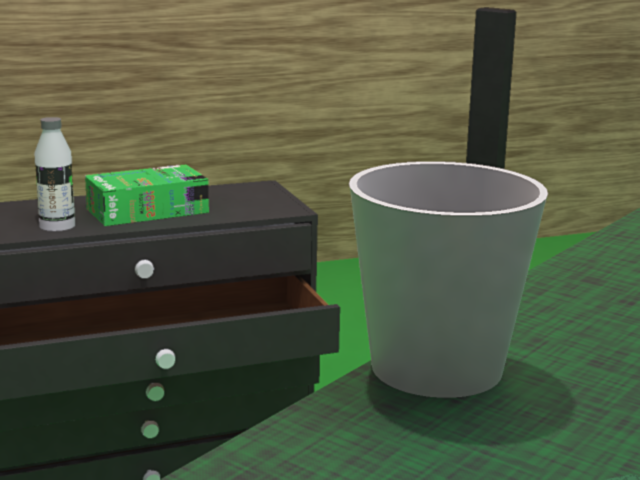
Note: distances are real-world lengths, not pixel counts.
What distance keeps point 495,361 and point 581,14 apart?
2.65 metres

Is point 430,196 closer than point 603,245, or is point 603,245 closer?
point 430,196

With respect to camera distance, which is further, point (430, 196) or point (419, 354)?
point (430, 196)

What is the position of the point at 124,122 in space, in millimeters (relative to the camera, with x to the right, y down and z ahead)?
(-477, -287, 2567)

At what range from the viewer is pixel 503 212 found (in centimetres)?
42.0

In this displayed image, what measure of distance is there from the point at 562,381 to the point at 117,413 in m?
1.24

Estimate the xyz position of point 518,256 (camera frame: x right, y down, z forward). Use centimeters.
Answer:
(8.2, 0.7, 43.6)

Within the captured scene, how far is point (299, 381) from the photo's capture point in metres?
1.72

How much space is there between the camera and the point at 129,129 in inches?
101.43

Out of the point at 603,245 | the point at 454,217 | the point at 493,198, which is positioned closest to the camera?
the point at 454,217

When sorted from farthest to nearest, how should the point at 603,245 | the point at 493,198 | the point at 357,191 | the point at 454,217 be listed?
the point at 603,245 > the point at 493,198 > the point at 357,191 > the point at 454,217

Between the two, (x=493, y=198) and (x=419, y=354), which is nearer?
(x=419, y=354)

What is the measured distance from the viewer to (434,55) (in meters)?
2.81

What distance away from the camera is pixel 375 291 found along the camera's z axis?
451mm

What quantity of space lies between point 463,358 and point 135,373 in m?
1.14

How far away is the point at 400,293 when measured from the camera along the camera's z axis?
1.441 feet

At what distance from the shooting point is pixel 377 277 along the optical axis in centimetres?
44.6

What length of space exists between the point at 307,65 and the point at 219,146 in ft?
1.00

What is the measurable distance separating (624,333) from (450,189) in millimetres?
119

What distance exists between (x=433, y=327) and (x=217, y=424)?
53.42 inches

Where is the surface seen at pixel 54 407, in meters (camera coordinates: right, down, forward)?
(-0.400, 0.252, 1.583)

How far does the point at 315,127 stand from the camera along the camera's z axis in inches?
108.27

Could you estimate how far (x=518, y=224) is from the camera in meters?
0.43
